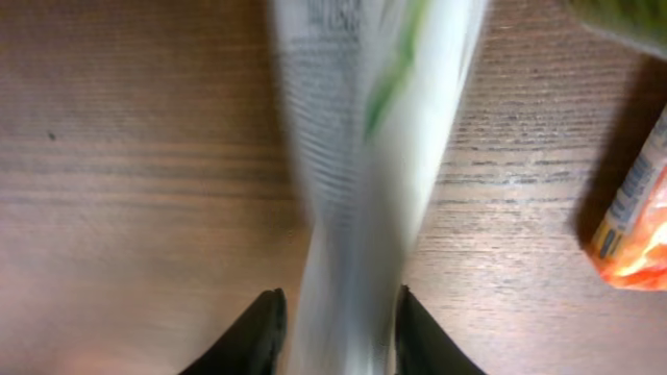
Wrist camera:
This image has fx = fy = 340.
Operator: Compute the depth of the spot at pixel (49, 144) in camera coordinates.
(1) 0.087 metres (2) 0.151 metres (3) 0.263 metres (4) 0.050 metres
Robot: (2) 0.151 metres
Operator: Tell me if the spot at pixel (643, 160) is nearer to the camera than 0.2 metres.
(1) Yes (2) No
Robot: (1) Yes
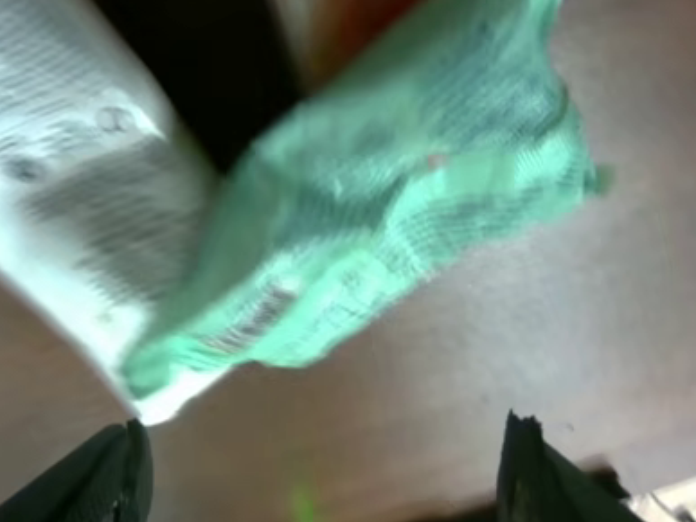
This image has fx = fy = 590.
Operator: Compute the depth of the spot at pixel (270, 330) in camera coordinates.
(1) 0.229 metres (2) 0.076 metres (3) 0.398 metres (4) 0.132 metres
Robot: (4) 0.132 metres
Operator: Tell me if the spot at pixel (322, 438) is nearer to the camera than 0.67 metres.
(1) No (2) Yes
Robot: (2) Yes
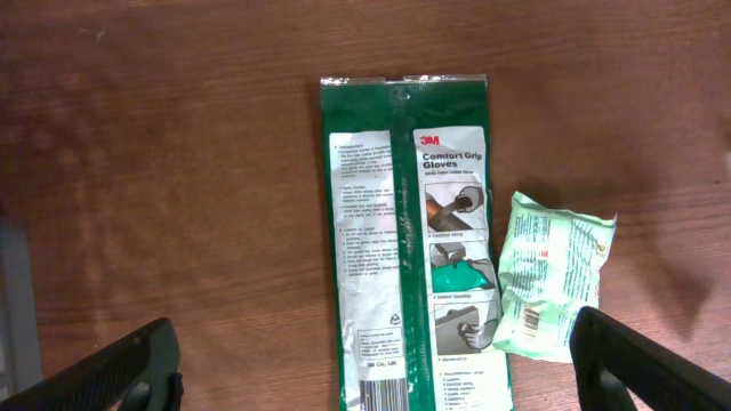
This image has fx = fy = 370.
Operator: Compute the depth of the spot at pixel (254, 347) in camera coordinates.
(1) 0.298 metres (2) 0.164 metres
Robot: (1) 0.298 metres
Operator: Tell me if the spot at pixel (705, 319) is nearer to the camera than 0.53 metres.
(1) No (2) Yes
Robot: (2) Yes
